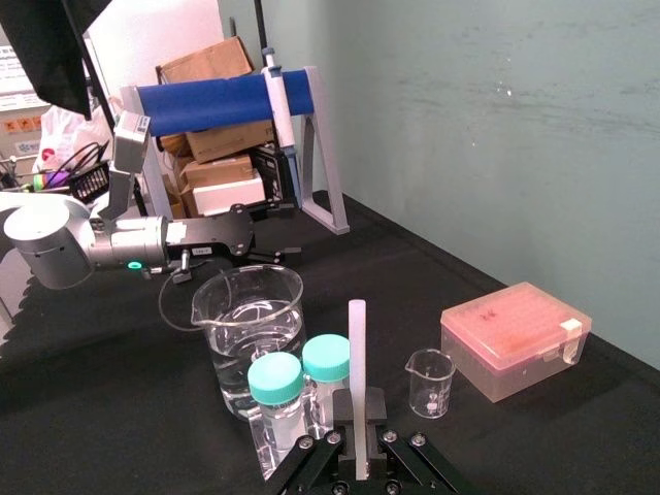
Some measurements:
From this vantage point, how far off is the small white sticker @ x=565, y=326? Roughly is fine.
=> Around 15 inches
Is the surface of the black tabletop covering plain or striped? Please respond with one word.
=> Plain
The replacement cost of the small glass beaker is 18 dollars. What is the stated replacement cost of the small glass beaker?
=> 18 dollars
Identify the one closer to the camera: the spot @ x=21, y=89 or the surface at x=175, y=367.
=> The surface at x=175, y=367
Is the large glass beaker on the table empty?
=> No, the large beaker contains a clear liquid.
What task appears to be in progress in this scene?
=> Robotic handling of laboratory items
